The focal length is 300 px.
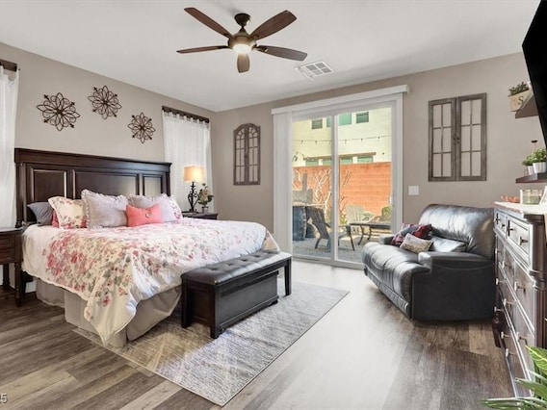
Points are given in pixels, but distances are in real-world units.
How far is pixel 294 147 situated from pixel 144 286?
3.71 m

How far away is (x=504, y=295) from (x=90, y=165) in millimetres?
4495

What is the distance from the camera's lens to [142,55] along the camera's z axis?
11.6 feet

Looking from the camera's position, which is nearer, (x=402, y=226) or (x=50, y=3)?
(x=50, y=3)

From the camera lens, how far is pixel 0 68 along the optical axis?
3130mm

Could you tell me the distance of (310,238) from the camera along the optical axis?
17.1ft

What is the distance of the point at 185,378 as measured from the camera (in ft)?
6.05

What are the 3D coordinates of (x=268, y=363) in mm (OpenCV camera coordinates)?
(-38, 1075, 2043)

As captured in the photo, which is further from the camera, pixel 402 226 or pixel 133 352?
pixel 402 226

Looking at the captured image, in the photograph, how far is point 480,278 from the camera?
262cm

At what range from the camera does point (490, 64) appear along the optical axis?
374cm

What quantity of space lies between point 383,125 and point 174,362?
404cm

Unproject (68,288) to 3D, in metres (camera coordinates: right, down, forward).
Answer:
(-1.72, 0.70, 2.46)

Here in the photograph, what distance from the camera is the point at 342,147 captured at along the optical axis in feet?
15.9

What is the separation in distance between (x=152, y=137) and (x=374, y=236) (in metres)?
3.83

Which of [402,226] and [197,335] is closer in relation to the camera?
[197,335]

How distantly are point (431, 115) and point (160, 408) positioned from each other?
4.33m

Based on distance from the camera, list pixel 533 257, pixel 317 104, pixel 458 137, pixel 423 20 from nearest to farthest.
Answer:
1. pixel 533 257
2. pixel 423 20
3. pixel 458 137
4. pixel 317 104

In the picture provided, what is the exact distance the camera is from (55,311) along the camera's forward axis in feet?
9.35

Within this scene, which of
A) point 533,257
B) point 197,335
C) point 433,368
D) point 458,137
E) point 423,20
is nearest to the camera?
point 533,257

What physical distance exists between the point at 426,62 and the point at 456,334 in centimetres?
317

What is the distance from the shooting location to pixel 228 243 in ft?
9.98

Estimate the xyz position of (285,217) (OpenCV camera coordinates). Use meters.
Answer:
(0.20, 0.23, 5.25)
